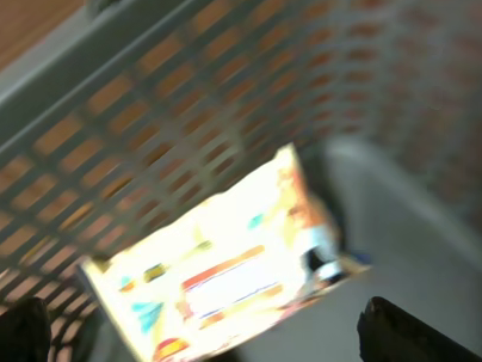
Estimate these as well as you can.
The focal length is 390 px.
### Along the approach direction, how far must the gripper still advance to reach the basket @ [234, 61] (cm)? Leave out the unit.
18.2

### How far left/right must the TCP travel to sit in line with the basket (cm)? Leave out the unit. Positive means right.
2.2

### In this wrist-cam shot, should you move up or down to point straight at the basket?
up

